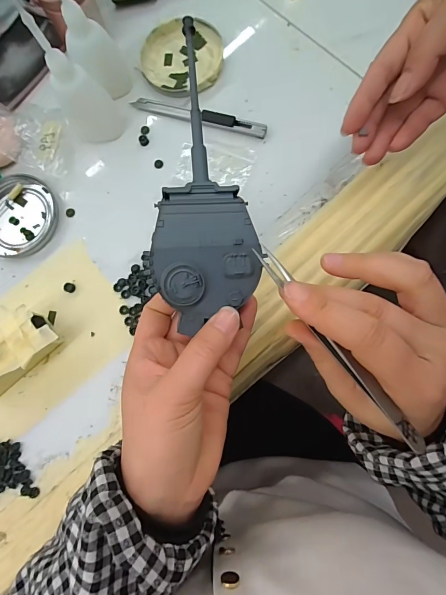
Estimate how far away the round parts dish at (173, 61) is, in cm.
32.9
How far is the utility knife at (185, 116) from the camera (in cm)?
31.4
